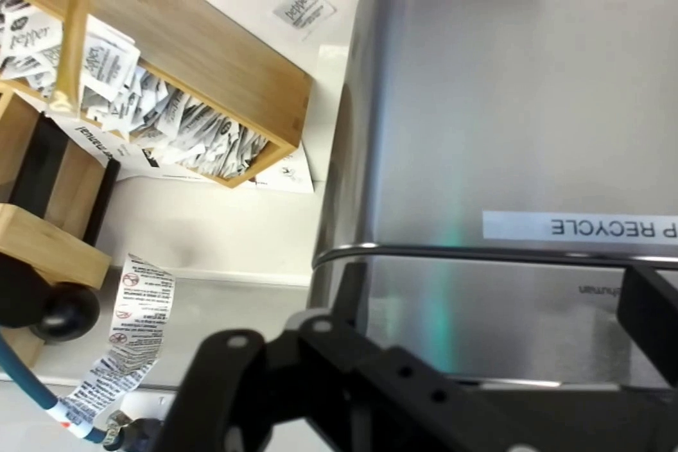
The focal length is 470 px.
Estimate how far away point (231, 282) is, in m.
0.434
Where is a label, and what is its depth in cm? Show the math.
Location: (116, 374)
Edge pixels: (83, 428), (160, 270)
Span in pixels = √((160 − 83)² + (428 − 270)²) = 176 px
Real span ≈ 12.4 cm
Distance from the camera = focal length × real span ÷ span in pixels = 470 × 12.4 ÷ 176 = 33.1 cm
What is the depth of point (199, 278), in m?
0.435
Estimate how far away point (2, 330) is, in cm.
35.2
